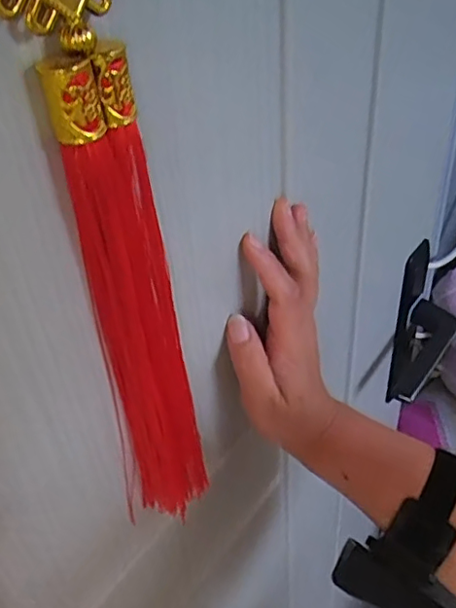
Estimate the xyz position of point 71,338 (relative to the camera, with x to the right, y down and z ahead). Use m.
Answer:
(-0.068, 0.014, 0.256)

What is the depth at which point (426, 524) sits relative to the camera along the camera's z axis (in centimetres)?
37.0

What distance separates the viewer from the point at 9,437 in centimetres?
25.0

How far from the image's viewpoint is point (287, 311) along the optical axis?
34.3cm

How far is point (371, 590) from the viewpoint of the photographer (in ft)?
1.300

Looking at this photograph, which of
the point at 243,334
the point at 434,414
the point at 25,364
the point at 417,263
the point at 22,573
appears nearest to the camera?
the point at 25,364

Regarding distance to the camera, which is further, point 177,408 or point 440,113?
point 440,113

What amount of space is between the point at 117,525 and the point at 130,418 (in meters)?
0.076

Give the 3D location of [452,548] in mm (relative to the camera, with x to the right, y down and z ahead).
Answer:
(135, 146, 363)

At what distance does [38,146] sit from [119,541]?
0.248m

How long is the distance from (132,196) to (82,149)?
3.0 cm

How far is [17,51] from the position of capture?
7.11 inches

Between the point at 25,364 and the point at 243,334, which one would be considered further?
the point at 243,334

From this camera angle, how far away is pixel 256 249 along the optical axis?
32.9 cm

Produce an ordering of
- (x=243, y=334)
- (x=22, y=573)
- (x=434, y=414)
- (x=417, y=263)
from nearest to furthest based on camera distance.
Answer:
(x=22, y=573) < (x=243, y=334) < (x=417, y=263) < (x=434, y=414)

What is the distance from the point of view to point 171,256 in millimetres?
533

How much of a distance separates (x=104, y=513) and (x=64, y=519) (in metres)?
0.032

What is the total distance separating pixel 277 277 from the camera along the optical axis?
33.5cm

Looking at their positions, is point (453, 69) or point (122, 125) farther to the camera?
point (453, 69)

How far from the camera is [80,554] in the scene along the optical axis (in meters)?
0.327

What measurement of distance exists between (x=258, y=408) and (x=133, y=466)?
8.2 centimetres

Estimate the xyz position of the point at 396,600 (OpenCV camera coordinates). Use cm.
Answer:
(10.9, 19.1, 39.4)

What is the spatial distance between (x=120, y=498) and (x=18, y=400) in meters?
0.117
